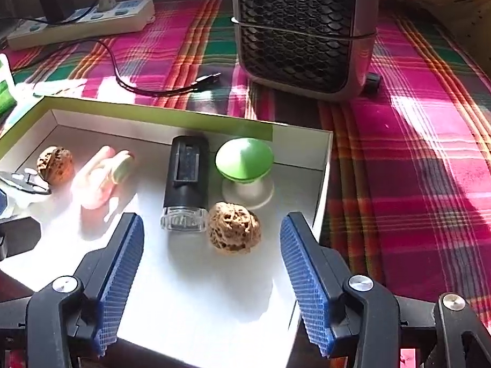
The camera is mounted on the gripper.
Operator: Left or right: which way does the green-capped knob travel to reach the plaid cloth at (442, 197) in this shot?
Robot: right
Operator: At a 7 centimetres opening, is the green-capped knob too wide for the gripper fingers? Answer yes or no.
Robot: no
